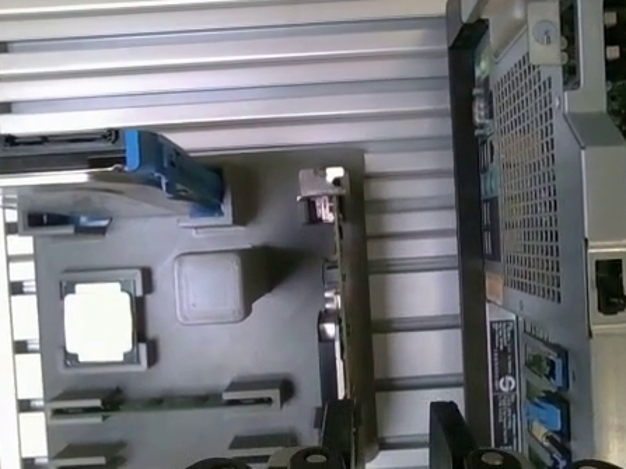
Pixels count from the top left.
Query: What's the distance from my viewpoint to the gpu at column 338, row 291?
Result: 11.2 in.
Query: How much distance separates the camera from the holder at column 275, row 207?
Result: 14.2 in.
Query: What distance is the spot at pixel column 270, row 95 from the camera at?
Result: 14.5 in.
Query: Please give distance of the holder at column 275, row 207 from the gpu at column 338, row 291.
Result: 3.8 in.
Query: So which is further, the spot at pixel column 125, row 270 or the spot at pixel column 539, row 297?
Result: The spot at pixel column 125, row 270.
Query: Measure how far the spot at pixel column 270, row 95 and the spot at pixel column 125, row 270 are from each other.
Result: 5.8 in.
Query: Along the viewing direction, how far away is the spot at pixel column 104, row 373?
Result: 14.4 in.
